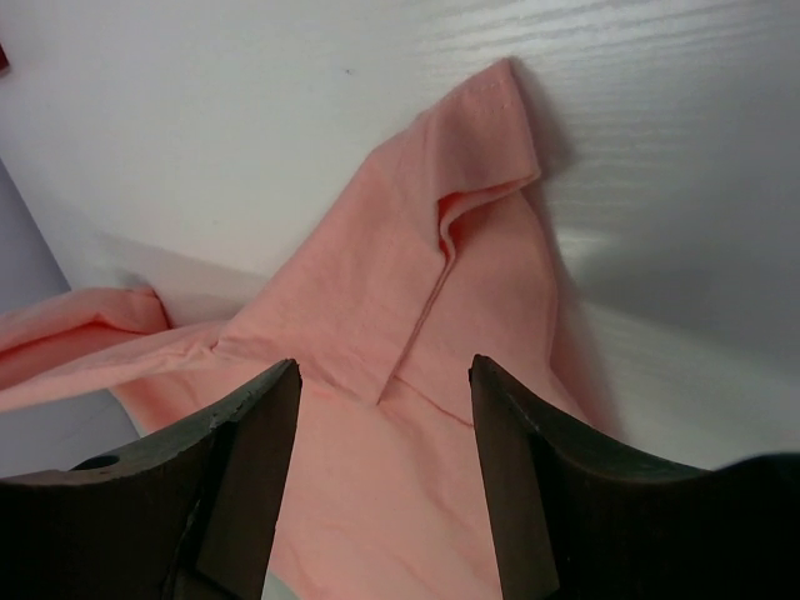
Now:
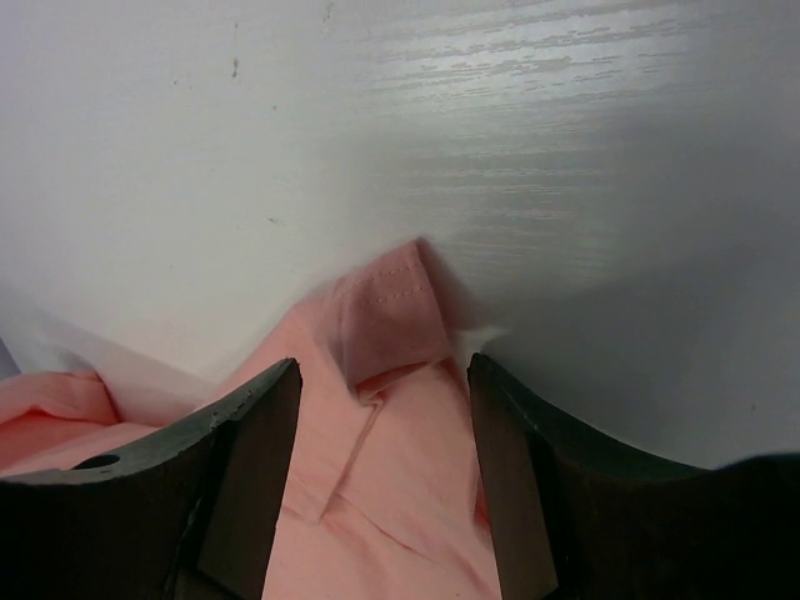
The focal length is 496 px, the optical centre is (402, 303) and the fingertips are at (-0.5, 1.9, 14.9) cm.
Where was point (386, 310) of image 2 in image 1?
[475, 125]
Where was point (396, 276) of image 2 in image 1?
[487, 92]
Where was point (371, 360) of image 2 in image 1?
[456, 177]
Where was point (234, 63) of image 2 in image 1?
out of view
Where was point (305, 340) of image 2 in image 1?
[381, 185]
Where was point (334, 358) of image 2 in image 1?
[413, 191]
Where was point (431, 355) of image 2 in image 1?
[519, 177]
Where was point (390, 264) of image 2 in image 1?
[481, 81]
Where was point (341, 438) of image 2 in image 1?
[407, 307]
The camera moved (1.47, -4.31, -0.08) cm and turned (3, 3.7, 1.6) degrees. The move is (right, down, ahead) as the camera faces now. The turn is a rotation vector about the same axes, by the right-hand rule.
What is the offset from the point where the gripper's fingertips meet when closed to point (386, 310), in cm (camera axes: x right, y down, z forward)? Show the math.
Same point in image 1: (475, 125)
Lens distortion: small
Without the rotation = (475, 125) rotated by (-3, -3.7, -1.6) degrees = (437, 153)
Shift in y = 153 - 310 = -157 px
Pixels from centre = 153 - 303 = -150 px
Depth = (focal length · move down - pixels from centre · move ahead) / shift = (496 · (-4.31) - (-150) · (-0.08)) / (-157) = (-2137.76 - 12) / (-157) = -2149.76 / (-157) = 13.7 cm
Right of the camera = (x - centre x) · depth / focal length = (386 - 402) · 13.7 / 496 = -0.4 cm
Down from the camera = (y - centre y) · depth / focal length = (310 - 303) · 13.7 / 496 = 0.2 cm
Offset = (right, down, depth) - fingertips = (-0.4, 0.2, 13.7) - (-0.5, 1.9, 14.9) = (0.1, -1.7, -1.2) cm
Between the fingers? no
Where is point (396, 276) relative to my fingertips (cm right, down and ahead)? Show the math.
Same point in image 1: (487, 92)
Lens distortion: small
Without the rotation = (487, 92) rotated by (-3, -3.7, -1.6) degrees = (448, 122)
Shift in y = 122 - 276 = -154 px
Pixels from centre = 122 - 303 = -181 px
Depth = (focal length · move down - pixels from centre · move ahead) / shift = (496 · (-4.31) - (-181) · (-0.08)) / (-154) = (-2137.76 - 14.48) / (-154) = -2152.24 / (-154) = 14.0 cm
Right of the camera = (x - centre x) · depth / focal length = (396 - 402) · 14.0 / 496 = -0.2 cm
Down from the camera = (y - centre y) · depth / focal length = (276 - 303) · 14.0 / 496 = -0.8 cm
Offset = (right, down, depth) - fingertips = (-0.2, -0.8, 14.0) - (-0.5, 1.9, 14.9) = (0.3, -2.7, -0.9) cm
Between the fingers? no
